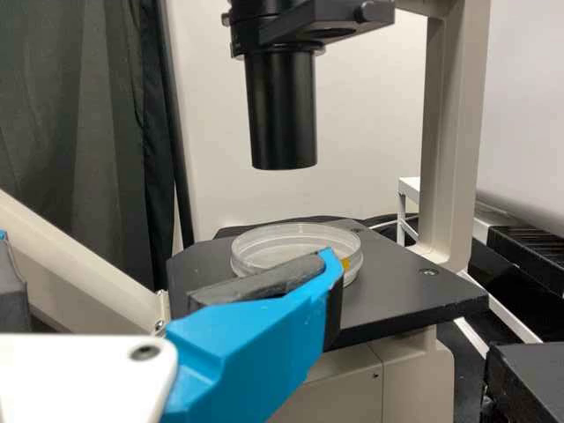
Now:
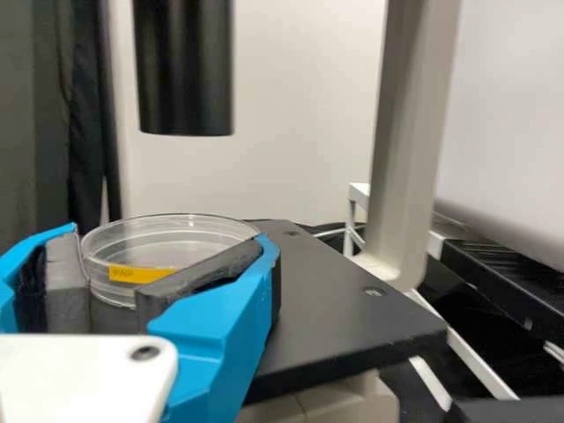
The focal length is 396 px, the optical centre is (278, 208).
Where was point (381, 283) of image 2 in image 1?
[434, 265]
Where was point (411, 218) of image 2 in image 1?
[457, 212]
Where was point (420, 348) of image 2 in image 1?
[466, 309]
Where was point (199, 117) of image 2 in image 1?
[294, 155]
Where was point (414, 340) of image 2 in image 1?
[461, 303]
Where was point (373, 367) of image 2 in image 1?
[432, 323]
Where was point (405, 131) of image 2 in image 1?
[447, 143]
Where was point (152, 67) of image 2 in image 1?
[262, 124]
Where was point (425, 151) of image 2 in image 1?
[464, 158]
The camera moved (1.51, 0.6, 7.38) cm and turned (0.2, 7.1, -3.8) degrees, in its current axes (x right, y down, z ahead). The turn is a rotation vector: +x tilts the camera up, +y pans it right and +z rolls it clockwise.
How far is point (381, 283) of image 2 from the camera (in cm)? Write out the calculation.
Same point in image 1: (434, 265)
Lens distortion: small
With the camera's turn undone = (434, 265) rotated by (-0.2, -7.1, 3.8) degrees = (376, 272)
Parallax in y = 272 - 283 = -11 px
Pixels from centre = 272 - 208 = 64 px
Depth = (focal length * move down - pixels from centre * move ahead) / parallax = (396 * 0.6 - 64 * 7.38) / (-11) = (237.6 - 472.32) / (-11) = -234.72 / (-11) = 21.3 cm
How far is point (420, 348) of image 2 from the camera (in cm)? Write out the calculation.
Same point in image 1: (466, 309)
Lens distortion: small
With the camera's turn undone = (466, 309) rotated by (-0.2, -7.1, 3.8) degrees = (402, 316)
Parallax in y = 316 - 348 = -32 px
Pixels from centre = 316 - 208 = 108 px
Depth = (focal length * move down - pixels from centre * move ahead) / parallax = (396 * 0.6 - 108 * 7.38) / (-32) = (237.6 - 797.04) / (-32) = -559.44 / (-32) = 17.5 cm
